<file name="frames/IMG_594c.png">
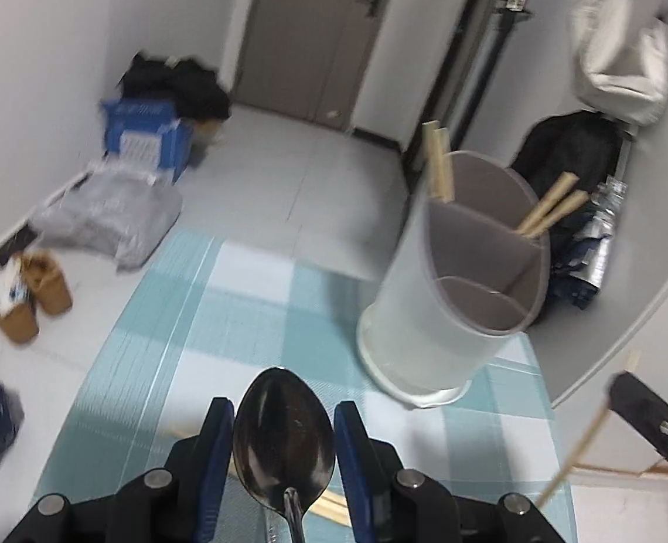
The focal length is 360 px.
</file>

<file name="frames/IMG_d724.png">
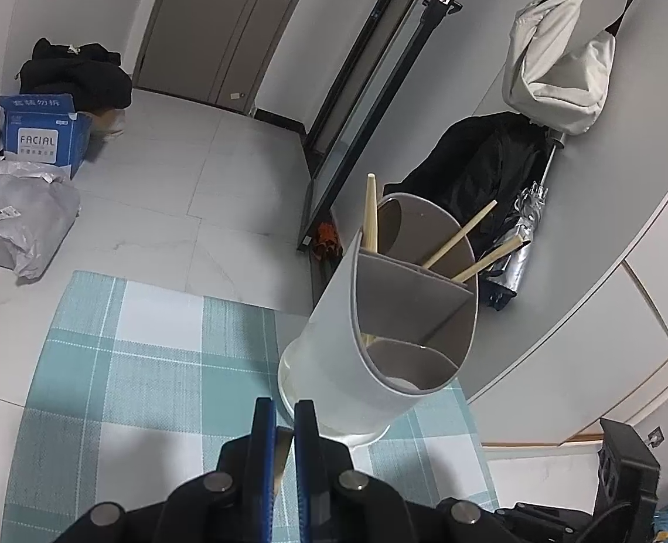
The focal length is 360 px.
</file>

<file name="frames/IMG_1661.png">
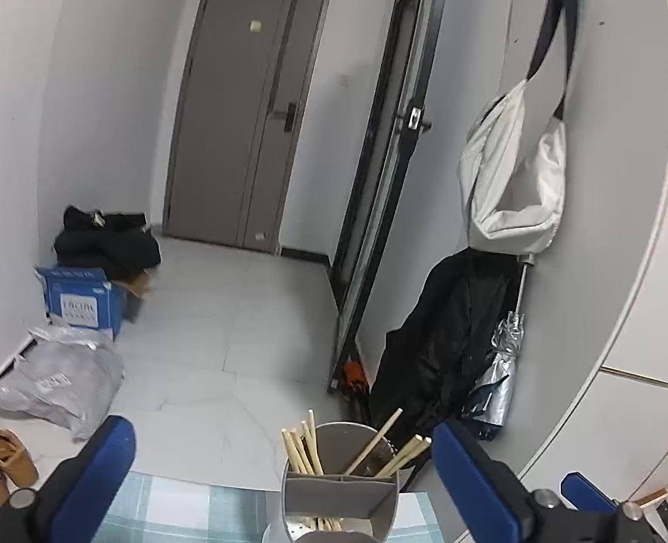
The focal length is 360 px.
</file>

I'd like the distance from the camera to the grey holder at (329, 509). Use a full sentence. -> The grey holder at (329, 509) is at a depth of 11.1 inches.
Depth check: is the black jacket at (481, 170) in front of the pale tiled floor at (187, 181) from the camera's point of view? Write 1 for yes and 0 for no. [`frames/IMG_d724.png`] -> 1
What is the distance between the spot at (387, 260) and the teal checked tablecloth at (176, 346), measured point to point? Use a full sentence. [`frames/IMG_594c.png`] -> The segment joining the spot at (387, 260) and the teal checked tablecloth at (176, 346) has a length of 41.3 inches.
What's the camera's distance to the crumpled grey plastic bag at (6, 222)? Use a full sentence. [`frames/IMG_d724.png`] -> The range from the camera to the crumpled grey plastic bag at (6, 222) is 21.4 inches.
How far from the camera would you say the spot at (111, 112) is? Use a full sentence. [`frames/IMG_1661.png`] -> The camera's distance to the spot at (111, 112) comes out to 51.1 inches.
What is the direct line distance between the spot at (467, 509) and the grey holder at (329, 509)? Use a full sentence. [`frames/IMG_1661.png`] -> The spot at (467, 509) and the grey holder at (329, 509) sit about 10.3 inches from each other.
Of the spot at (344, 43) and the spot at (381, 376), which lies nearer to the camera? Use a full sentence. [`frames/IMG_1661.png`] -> Comparing how far the spot at (344, 43) and the spot at (381, 376) are from the camera, the nearer is the spot at (381, 376).
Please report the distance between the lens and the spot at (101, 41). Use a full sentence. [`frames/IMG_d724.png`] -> Measured from the camera, the spot at (101, 41) is 50.3 inches away.
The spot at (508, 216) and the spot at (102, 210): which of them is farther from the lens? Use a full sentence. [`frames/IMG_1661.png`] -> Between the spot at (508, 216) and the spot at (102, 210), the greater distance from the camera belongs to the spot at (102, 210).
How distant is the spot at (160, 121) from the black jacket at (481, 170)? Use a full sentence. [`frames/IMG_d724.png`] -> The estimated distance from the spot at (160, 121) to the black jacket at (481, 170) is 65.0 inches.
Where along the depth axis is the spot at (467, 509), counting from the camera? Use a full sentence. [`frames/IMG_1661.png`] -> Judging by eye, the spot at (467, 509) is 3.0 inches from the camera.
